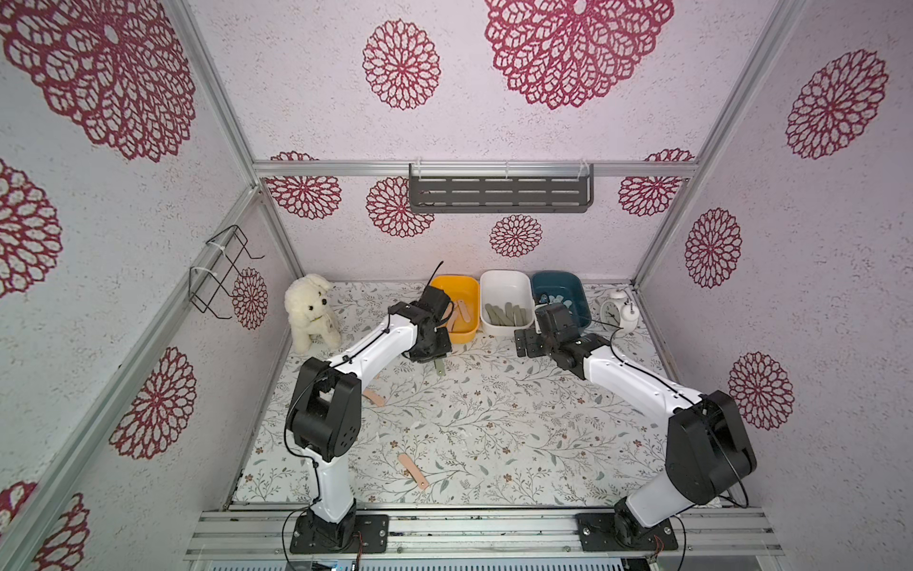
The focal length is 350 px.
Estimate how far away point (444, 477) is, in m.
0.83
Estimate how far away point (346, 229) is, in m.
1.11
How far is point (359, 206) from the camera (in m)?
1.05
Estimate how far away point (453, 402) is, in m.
0.96
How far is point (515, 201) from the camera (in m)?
0.96
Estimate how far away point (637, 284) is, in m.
1.27
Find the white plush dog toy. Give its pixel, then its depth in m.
(311, 320), 0.963 m
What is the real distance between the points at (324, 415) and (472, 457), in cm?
46.2
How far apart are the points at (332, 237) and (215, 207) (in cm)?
34.9
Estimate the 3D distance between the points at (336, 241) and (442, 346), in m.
0.56
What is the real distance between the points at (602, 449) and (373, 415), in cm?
58.6
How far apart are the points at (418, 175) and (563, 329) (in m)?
0.56
